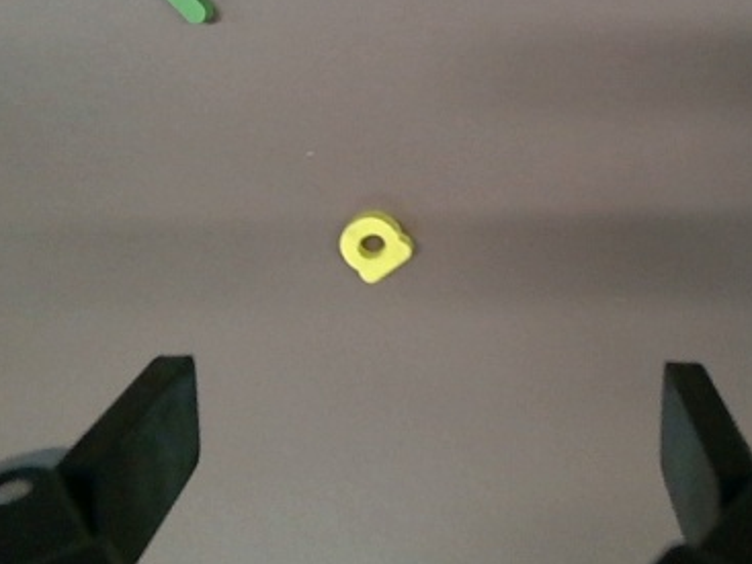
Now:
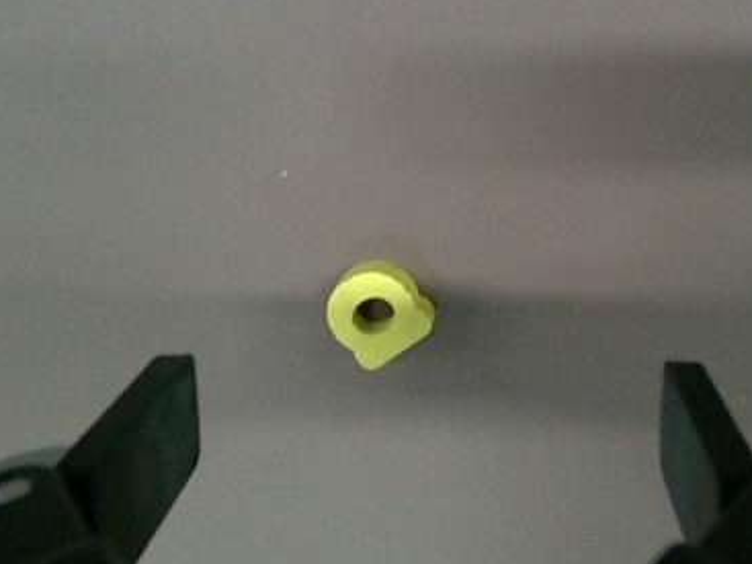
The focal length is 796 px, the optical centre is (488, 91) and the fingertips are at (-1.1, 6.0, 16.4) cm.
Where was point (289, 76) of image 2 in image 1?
[313, 89]
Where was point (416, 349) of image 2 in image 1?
[403, 267]
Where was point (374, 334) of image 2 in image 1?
[372, 259]
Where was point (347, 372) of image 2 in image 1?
[354, 284]
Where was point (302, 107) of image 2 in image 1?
[321, 109]
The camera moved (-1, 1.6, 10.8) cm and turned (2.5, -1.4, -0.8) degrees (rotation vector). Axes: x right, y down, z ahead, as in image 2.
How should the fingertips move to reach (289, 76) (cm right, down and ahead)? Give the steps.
Match in image 1: (313, 89)
Lens distortion: small
With the camera's turn undone = (313, 89) rotated by (-2.5, 1.4, 0.8) degrees = (333, 121)
Parallax in y = 121 - 76 = 45 px
Pixels from centre = 121 - 91 = 30 px
Depth = (focal length * move down - pixels from centre * move ahead) / parallax = (796 * 1.6 - 30 * 10.8) / 45 = (1273.6 - 324) / 45 = 949.6 / 45 = 21.1 cm
Right of the camera = (x - centre x) * depth / focal length = (289 - 488) * 21.1 / 796 = -5.3 cm
Down from the camera = (y - centre y) * depth / focal length = (76 - 91) * 21.1 / 796 = -0.4 cm
Offset = (right, down, depth) - fingertips = (-5.3, -0.4, 21.1) - (-1.1, 6.0, 16.4) = (-4.2, -6.4, 4.7) cm
Between the fingers? no
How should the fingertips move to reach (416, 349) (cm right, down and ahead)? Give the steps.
Match in image 1: (403, 267)
Lens distortion: small
With the camera's turn undone = (403, 267) rotated by (-2.5, 1.4, 0.8) degrees = (419, 302)
Parallax in y = 302 - 349 = -47 px
Pixels from centre = 302 - 91 = 211 px
Depth = (focal length * move down - pixels from centre * move ahead) / parallax = (796 * 1.6 - 211 * 10.8) / (-47) = (1273.6 - 2278.8) / (-47) = -1005.2 / (-47) = 21.4 cm
Right of the camera = (x - centre x) * depth / focal length = (416 - 488) * 21.4 / 796 = -1.9 cm
Down from the camera = (y - centre y) * depth / focal length = (349 - 91) * 21.4 / 796 = 6.9 cm
Offset = (right, down, depth) - fingertips = (-1.9, 6.9, 21.4) - (-1.1, 6.0, 16.4) = (-0.8, 0.9, 5.0) cm
Between the fingers? no
